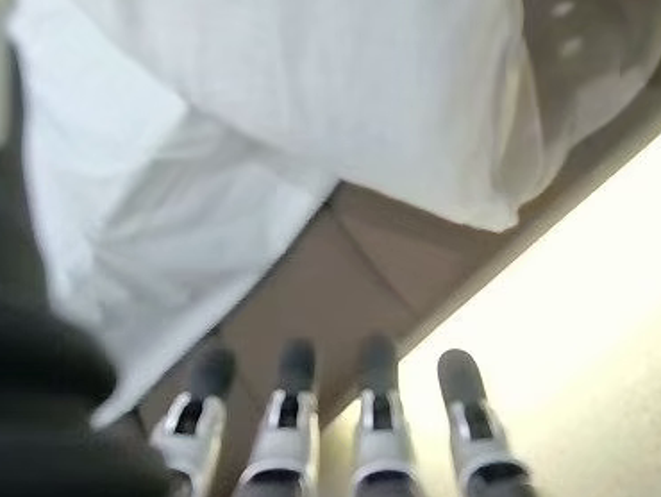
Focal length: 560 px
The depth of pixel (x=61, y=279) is fifty-four centimetres.
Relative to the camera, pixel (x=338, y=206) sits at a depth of fifty-three centimetres.
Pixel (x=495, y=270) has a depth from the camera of forty-six centimetres.
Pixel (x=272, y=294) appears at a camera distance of fifty-six centimetres.
